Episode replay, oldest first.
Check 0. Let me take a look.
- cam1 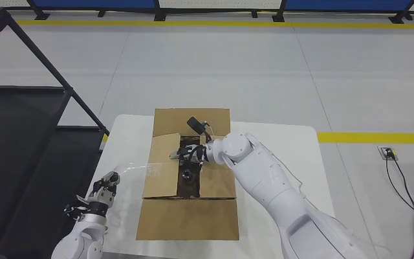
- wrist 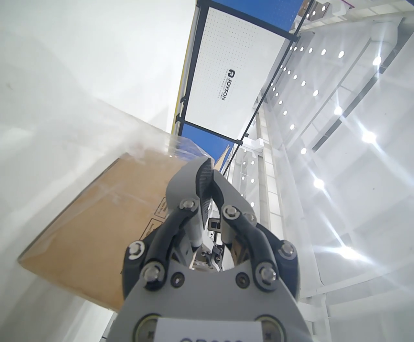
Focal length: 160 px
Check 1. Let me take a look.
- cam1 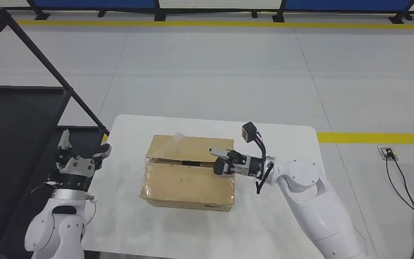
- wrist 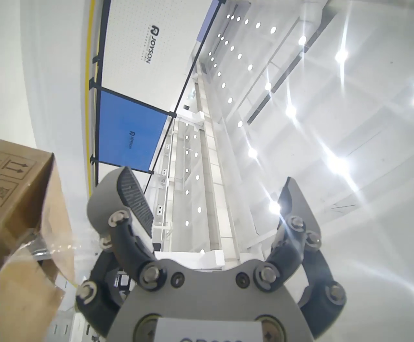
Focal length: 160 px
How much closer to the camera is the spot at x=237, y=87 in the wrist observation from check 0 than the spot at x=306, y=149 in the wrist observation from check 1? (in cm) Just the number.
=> 221
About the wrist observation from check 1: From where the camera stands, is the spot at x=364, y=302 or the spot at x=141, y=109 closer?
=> spot at x=141, y=109
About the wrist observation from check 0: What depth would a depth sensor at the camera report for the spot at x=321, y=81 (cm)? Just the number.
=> 508
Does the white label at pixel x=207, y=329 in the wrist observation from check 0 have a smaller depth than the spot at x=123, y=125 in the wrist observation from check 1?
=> Yes
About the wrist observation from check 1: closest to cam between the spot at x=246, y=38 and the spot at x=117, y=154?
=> spot at x=117, y=154
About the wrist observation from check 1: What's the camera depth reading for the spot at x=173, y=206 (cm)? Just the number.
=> 645
